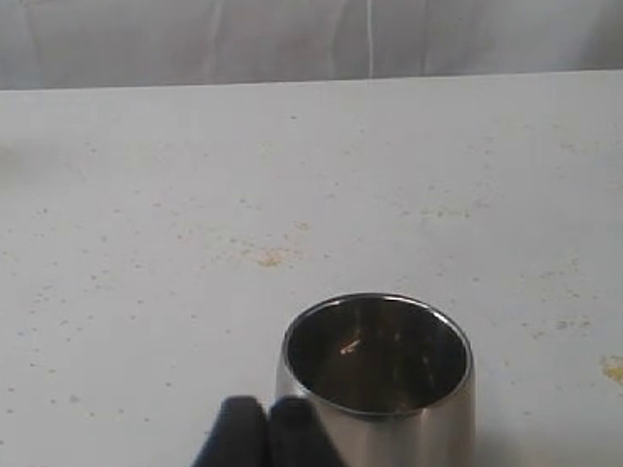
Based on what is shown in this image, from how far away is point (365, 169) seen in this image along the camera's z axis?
0.575 m

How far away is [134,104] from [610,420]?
465 millimetres

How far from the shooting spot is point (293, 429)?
0.104 m

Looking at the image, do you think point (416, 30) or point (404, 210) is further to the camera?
point (416, 30)

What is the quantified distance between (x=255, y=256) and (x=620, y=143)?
0.294m

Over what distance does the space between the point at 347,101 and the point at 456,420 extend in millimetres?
439

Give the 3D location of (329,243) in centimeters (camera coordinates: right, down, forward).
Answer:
(1.0, 0.6, 48.8)

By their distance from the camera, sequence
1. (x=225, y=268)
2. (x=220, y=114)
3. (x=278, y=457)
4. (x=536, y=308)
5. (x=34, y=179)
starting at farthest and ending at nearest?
(x=220, y=114) > (x=34, y=179) > (x=225, y=268) > (x=536, y=308) > (x=278, y=457)

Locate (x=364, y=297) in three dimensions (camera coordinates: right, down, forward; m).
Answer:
(0.020, 0.024, 0.316)

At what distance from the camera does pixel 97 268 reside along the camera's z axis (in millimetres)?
466

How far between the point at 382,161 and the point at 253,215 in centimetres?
11.6

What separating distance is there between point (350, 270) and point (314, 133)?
0.195 meters

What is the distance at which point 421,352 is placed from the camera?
321 millimetres

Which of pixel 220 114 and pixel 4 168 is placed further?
pixel 220 114

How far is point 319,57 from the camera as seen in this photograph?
78.4 cm

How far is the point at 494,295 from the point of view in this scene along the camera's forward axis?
444mm

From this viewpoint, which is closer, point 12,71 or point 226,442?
point 226,442

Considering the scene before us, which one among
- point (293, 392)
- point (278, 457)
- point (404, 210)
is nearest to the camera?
point (278, 457)

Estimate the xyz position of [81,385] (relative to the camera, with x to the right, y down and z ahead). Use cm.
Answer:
(-10.8, 7.1, 38.0)

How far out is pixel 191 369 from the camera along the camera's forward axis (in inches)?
15.38

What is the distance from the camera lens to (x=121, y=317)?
425mm

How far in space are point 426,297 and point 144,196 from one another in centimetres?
20.5

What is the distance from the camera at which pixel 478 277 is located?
458 millimetres
